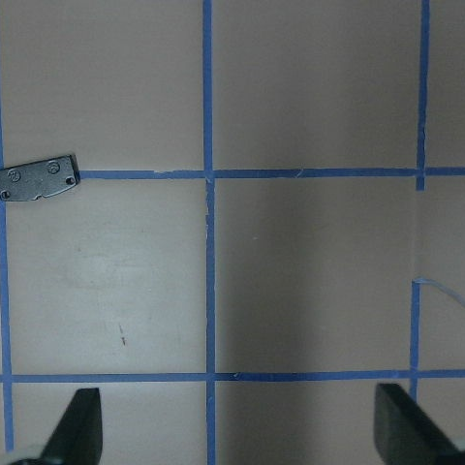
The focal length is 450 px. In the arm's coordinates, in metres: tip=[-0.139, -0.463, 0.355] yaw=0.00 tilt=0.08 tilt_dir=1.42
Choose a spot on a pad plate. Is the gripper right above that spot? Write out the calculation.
Pad plate: pixel (38, 181)
Where the gripper would land: (210, 273)
Offset right in the image ≈ -0.192 m
Offset up in the image ≈ 0.110 m
Image right, in the arm's axes = (cos(yaw), sin(yaw)) = (cos(0.00), sin(0.00)) = (1.000, 0.000)
Image up, in the arm's axes = (-sin(yaw), cos(yaw)) = (0.000, 1.000)
Move = offset right × image right + offset up × image up = -0.192 × (1.000, 0.000) + 0.110 × (0.000, 1.000) = (-0.192, 0.110) m
Target = tip + move = (-0.139, -0.463) + (-0.192, 0.110) = (-0.331, -0.353) m
Distance to move = √((-0.192)² + 0.110²) = 0.221 m
Lined up (within 0.02 m)? 0.221 ≥ 0.02, so no
